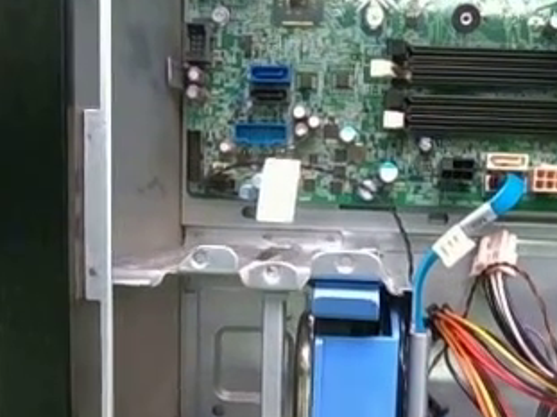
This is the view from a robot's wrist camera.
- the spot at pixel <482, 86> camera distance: 30 centimetres.
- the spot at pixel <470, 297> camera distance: 31 centimetres.
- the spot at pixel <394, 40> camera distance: 29 centimetres.
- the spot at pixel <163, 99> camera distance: 30 centimetres.
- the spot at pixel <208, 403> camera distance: 34 centimetres.
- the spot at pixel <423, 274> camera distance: 26 centimetres.
